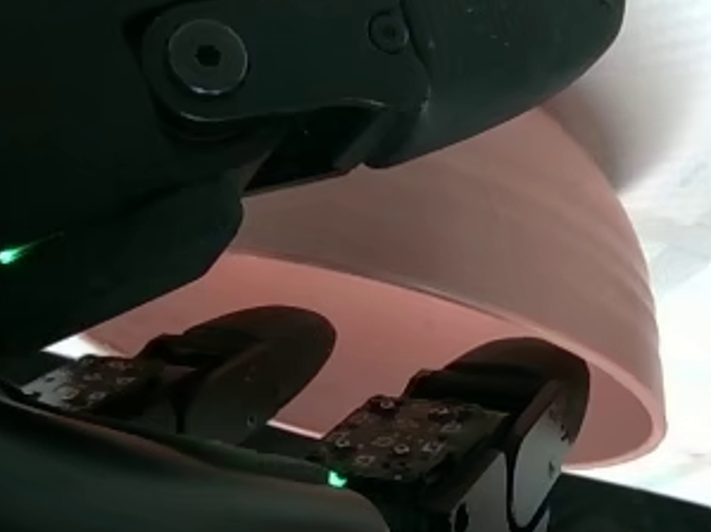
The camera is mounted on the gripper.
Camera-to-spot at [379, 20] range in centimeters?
Its depth is about 9.0 cm.
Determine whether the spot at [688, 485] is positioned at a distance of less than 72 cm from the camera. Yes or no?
Yes
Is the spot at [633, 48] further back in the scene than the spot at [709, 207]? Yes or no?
No
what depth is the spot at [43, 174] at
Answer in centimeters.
Looks like 7.7 cm.
